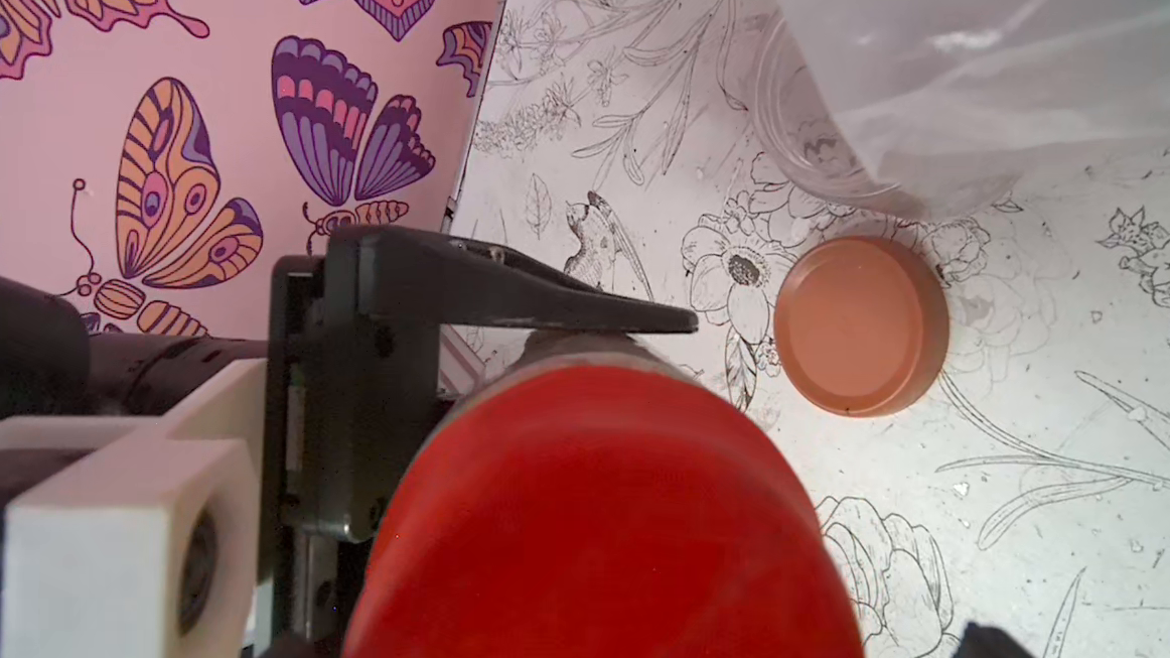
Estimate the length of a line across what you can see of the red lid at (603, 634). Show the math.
Physical size ≈ 6.3 cm
Endpoints: (348, 634), (858, 634)
Size in the image = 858 - 348 = 510 px
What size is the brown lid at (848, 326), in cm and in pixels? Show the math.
Physical size ≈ 8.2 cm
Endpoints: (774, 326), (947, 326)
Size in the image = 947 - 774 = 173 px
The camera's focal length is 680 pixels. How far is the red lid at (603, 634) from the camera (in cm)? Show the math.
Depth = focal length · physical size / size in the image = 680 · 6.3 / 510 = 8.4 cm
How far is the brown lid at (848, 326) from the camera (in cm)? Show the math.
Depth = focal length · physical size / size in the image = 680 · 8.2 / 173 = 32.2 cm
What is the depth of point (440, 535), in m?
0.083
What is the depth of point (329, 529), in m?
0.164
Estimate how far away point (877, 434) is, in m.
0.335
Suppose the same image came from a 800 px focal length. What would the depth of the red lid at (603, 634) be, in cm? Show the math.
Depth = focal length · physical size / size in the image = 800 · 6.3 / 510 = 9.9 cm
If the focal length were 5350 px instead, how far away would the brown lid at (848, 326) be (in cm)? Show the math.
Depth = focal length · physical size / size in the image = 5350 · 8.2 / 173 = 253.6 cm
